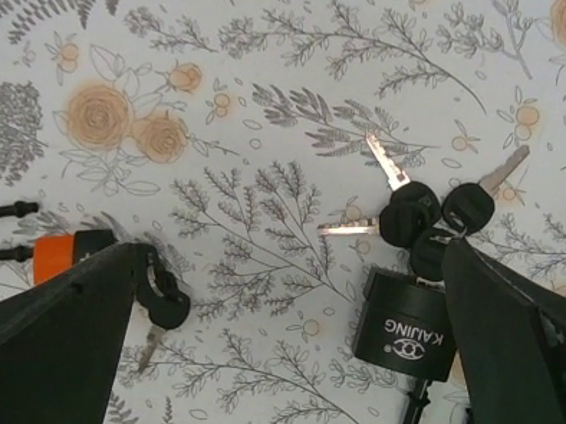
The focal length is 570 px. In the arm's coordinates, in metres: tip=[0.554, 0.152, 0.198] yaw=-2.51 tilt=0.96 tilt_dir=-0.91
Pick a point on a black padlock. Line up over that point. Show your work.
Black padlock: at (404, 335)
Where the gripper would land: (307, 246)
Offset right in the image ≈ 0.052 m
Offset up in the image ≈ -0.046 m
Image right, in the arm's axes = (cos(yaw), sin(yaw)) = (cos(-2.51), sin(-2.51)) = (-0.807, -0.590)
Image up, in the arm's axes = (-sin(yaw), cos(yaw)) = (0.590, -0.807)
Move = offset right × image right + offset up × image up = 0.052 × (-0.807, -0.590) + (-0.046) × (0.590, -0.807) = (-0.069, 0.006) m
Goal = tip + move = (0.554, 0.152) + (-0.069, 0.006) = (0.485, 0.158) m
Length of the move = √((-0.069)² + 0.006²) = 0.069 m
Lined up before the move (within 0.02 m)? 0.069 ≥ 0.02, so no
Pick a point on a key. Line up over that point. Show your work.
Key: at (469, 207)
Where the gripper would land: (307, 246)
Offset right in the image ≈ 0.090 m
Offset up in the image ≈ 0.022 m
Image right, in the arm's axes = (cos(yaw), sin(yaw)) = (cos(-2.51), sin(-2.51)) = (-0.807, -0.590)
Image up, in the arm's axes = (-sin(yaw), cos(yaw)) = (0.590, -0.807)
Move = offset right × image right + offset up × image up = 0.090 × (-0.807, -0.590) + 0.022 × (0.590, -0.807) = (-0.060, -0.071) m
Goal = tip + move = (0.554, 0.152) + (-0.060, -0.071) = (0.494, 0.081) m
Length of the move = √((-0.060)² + (-0.071)²) = 0.093 m
Lined up before the move (within 0.02 m)? 0.093 ≥ 0.02, so no
